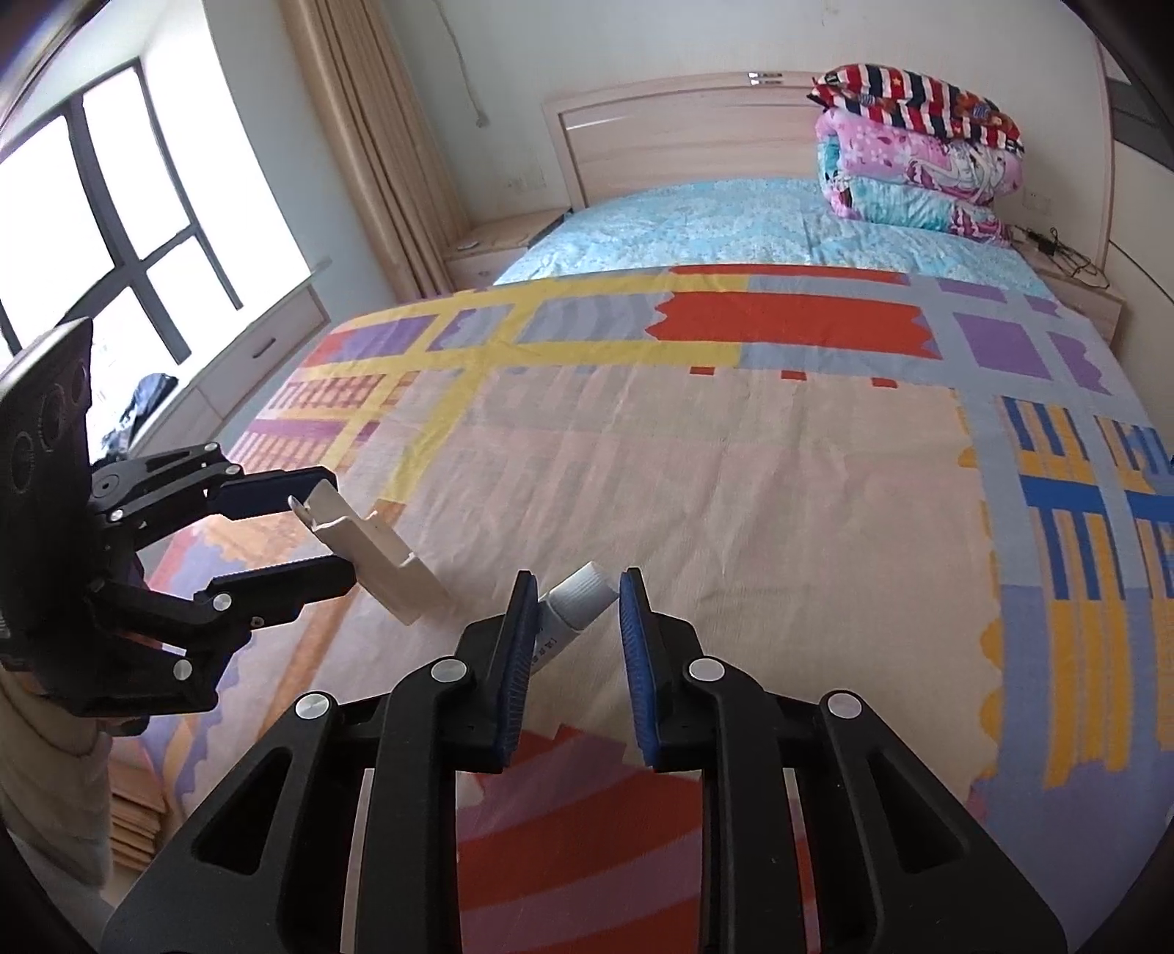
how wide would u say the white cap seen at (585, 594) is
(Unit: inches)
0.7 inches wide.
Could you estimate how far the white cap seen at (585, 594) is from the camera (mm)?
Somewhere near 121 millimetres.
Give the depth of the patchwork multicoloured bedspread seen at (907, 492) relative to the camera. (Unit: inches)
Somewhere near 6.1 inches.
